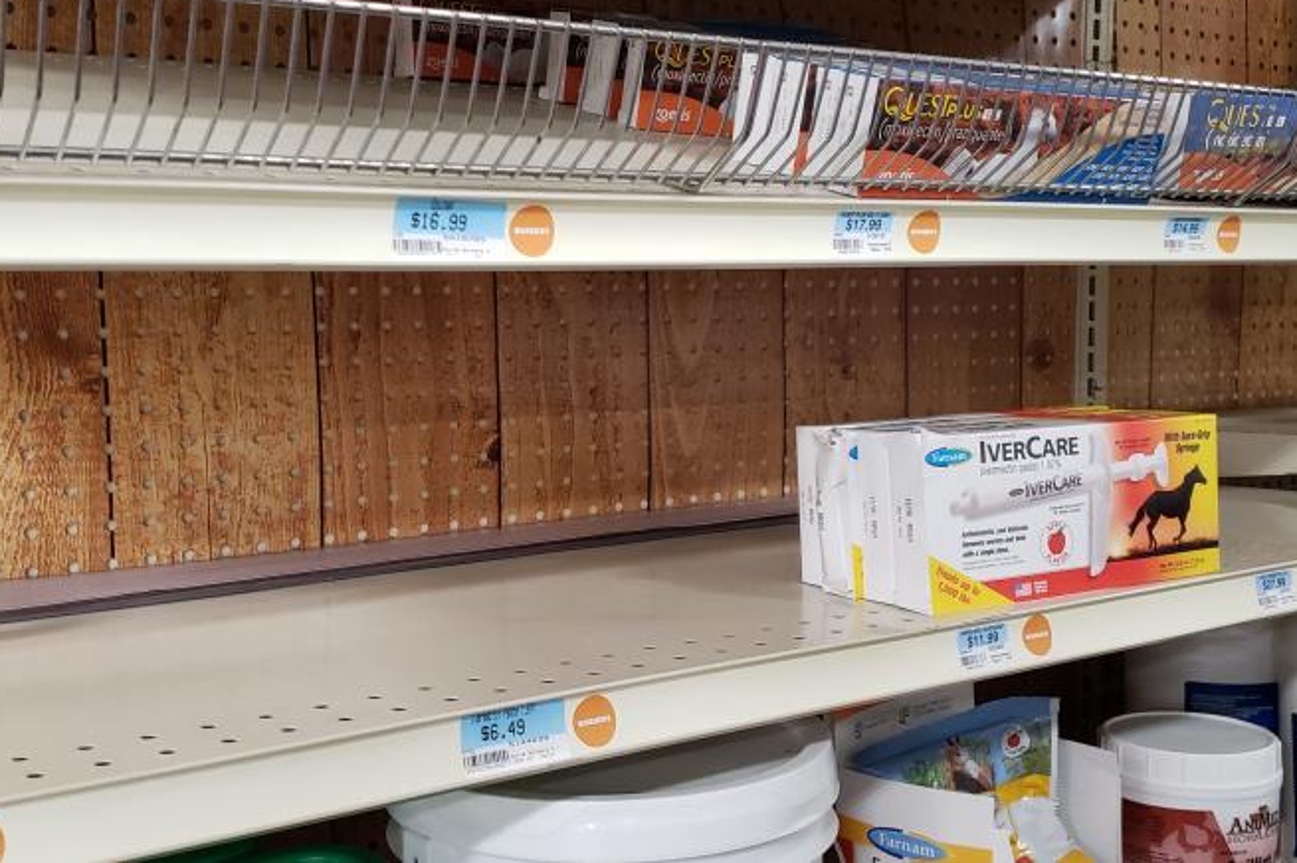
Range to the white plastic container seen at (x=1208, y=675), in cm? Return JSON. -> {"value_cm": 132.0}
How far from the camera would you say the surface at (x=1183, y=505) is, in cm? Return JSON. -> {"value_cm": 108.3}
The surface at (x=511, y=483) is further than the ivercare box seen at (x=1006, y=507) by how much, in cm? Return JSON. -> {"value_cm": 25.9}
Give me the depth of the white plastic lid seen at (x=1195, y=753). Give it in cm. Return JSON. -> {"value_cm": 120.0}
